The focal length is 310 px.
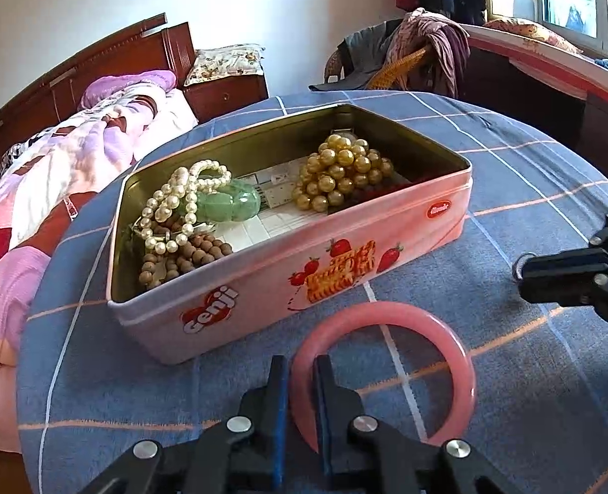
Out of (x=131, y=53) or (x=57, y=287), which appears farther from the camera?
(x=131, y=53)

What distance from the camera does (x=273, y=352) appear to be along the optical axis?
131 millimetres

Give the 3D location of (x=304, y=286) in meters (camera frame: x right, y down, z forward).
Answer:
(0.000, 0.018, 0.137)

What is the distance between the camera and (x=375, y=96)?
1.254 ft

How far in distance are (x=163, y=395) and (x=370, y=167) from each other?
0.178m

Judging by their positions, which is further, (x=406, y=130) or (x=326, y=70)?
(x=326, y=70)

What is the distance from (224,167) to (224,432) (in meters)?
0.188

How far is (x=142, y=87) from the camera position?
129.2 centimetres

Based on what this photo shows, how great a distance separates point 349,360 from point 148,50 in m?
2.261

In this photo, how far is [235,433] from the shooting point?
0.220 ft

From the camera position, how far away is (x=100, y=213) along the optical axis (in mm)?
246

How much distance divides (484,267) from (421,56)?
1.003 meters

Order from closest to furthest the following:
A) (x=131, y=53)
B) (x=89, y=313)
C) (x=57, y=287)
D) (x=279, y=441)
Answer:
(x=279, y=441) → (x=89, y=313) → (x=57, y=287) → (x=131, y=53)

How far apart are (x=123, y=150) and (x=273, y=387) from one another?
821 millimetres

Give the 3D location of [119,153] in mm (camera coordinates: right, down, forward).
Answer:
(-476, -261, 665)

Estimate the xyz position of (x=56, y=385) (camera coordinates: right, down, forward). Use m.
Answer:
(-0.139, 0.071, 0.114)

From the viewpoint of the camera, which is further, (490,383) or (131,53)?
(131,53)

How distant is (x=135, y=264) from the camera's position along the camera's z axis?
6.20 inches

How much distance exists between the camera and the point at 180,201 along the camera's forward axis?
0.553 feet

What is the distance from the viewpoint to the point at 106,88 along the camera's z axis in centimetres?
141.4

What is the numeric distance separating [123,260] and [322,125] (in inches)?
7.62

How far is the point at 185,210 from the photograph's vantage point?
6.58 inches

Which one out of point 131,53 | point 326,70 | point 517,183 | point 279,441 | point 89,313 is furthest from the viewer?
point 131,53
